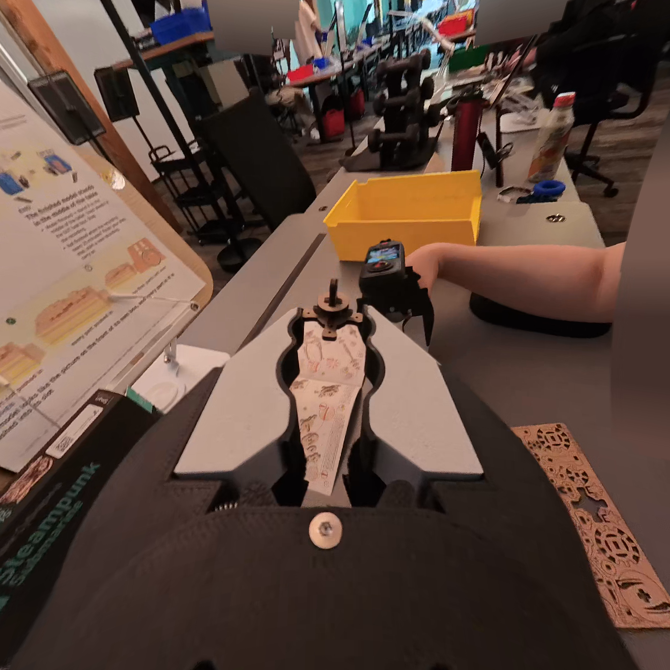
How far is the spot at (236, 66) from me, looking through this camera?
approx. 3.763 meters

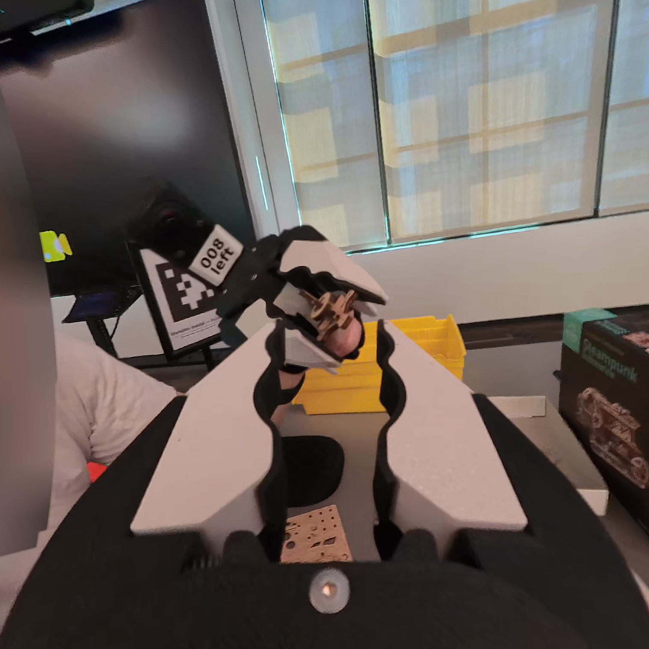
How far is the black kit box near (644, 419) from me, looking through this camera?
approx. 0.287 meters

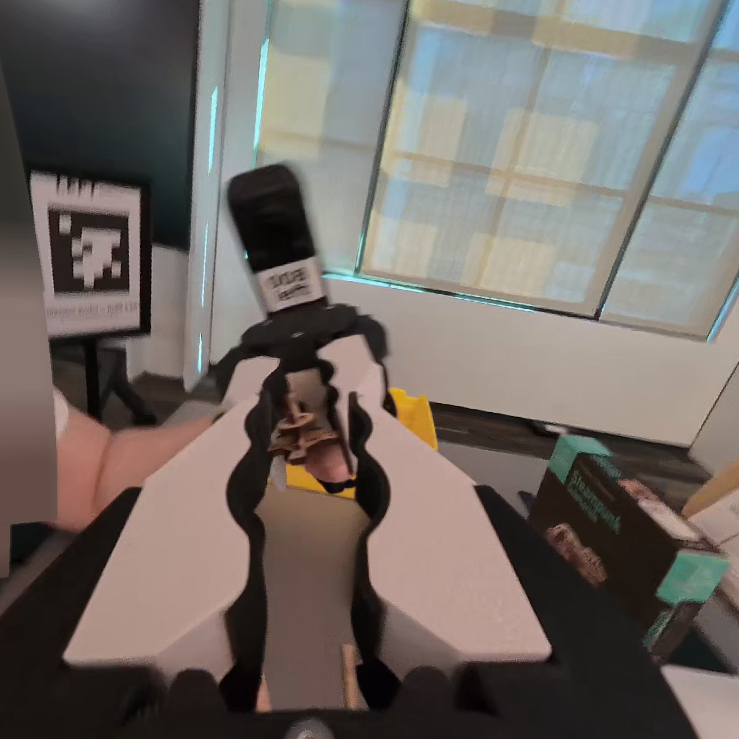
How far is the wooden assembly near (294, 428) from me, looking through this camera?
approx. 0.167 meters

